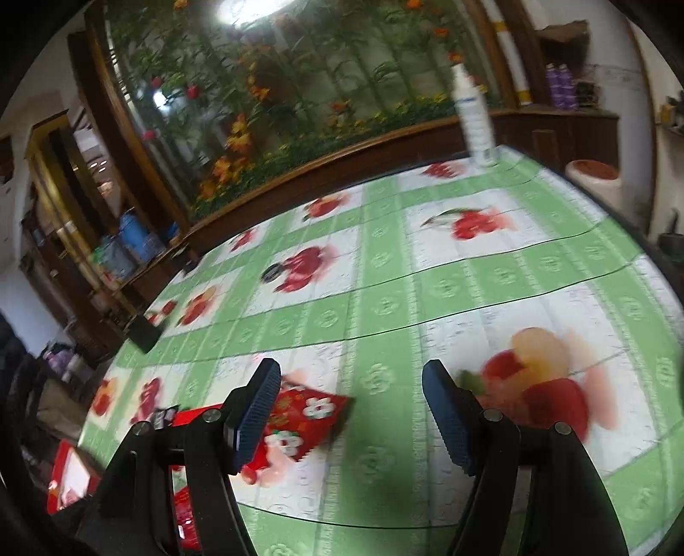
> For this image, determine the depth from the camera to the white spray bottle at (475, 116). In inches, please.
11.7 in
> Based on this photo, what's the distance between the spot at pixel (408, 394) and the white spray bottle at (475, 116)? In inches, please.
15.5 in
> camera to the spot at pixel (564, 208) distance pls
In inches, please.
8.0 in
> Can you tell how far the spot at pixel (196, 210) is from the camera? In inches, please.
50.0 in
